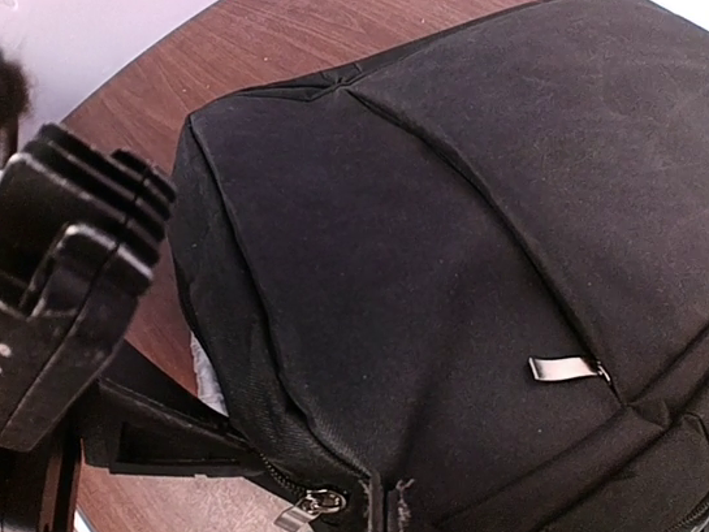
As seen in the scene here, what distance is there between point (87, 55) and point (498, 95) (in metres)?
0.46

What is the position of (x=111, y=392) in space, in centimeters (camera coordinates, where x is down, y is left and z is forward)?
(3.6, 7.0, 11.0)

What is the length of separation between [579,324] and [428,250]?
0.190 ft

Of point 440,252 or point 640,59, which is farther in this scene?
point 640,59

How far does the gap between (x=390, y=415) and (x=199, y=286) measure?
7.8 centimetres

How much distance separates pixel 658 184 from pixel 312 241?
144mm

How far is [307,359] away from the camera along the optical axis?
0.12 metres

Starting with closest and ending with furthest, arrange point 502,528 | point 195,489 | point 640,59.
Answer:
1. point 502,528
2. point 640,59
3. point 195,489

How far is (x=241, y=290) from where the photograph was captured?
136 millimetres

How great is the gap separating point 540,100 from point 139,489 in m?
0.33

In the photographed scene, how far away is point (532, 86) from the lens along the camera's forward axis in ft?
0.62

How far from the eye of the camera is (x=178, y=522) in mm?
240

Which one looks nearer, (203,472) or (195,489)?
(203,472)

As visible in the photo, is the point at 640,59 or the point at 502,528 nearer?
the point at 502,528

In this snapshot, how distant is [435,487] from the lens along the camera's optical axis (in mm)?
107

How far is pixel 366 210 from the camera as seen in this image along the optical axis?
0.542 ft

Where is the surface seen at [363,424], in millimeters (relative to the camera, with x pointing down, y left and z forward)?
(40, -2, 108)

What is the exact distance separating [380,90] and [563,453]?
0.597 ft

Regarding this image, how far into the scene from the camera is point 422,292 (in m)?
0.14

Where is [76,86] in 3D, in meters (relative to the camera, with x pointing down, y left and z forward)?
(-0.206, 0.328, 0.416)

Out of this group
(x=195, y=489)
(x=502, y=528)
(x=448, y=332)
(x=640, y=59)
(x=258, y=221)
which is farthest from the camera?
(x=195, y=489)

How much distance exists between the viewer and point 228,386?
125mm

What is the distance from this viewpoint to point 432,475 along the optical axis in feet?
0.35
